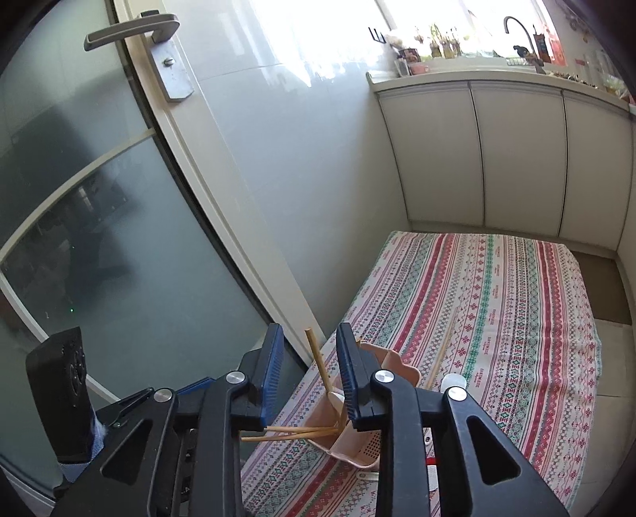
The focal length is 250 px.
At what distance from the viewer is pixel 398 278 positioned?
574mm

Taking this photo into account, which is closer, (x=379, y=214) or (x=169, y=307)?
(x=169, y=307)

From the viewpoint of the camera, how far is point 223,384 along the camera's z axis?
81mm

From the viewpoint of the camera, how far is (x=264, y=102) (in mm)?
450

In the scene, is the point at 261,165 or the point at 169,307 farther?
the point at 261,165

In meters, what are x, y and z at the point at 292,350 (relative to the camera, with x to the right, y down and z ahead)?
(-0.035, 0.158, 0.455)

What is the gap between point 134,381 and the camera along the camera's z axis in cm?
22.9

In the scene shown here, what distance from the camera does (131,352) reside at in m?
0.23

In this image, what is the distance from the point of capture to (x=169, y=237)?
269mm

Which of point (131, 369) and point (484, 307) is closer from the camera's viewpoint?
point (131, 369)

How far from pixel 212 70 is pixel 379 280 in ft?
2.03

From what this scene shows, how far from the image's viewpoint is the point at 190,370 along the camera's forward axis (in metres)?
0.30

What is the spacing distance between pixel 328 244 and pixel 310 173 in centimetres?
20.9

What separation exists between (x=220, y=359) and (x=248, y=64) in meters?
0.60

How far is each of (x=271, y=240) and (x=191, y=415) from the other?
326 millimetres

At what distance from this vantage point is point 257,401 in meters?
0.08

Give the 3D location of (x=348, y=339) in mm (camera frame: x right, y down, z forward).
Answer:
(18, 33, 111)
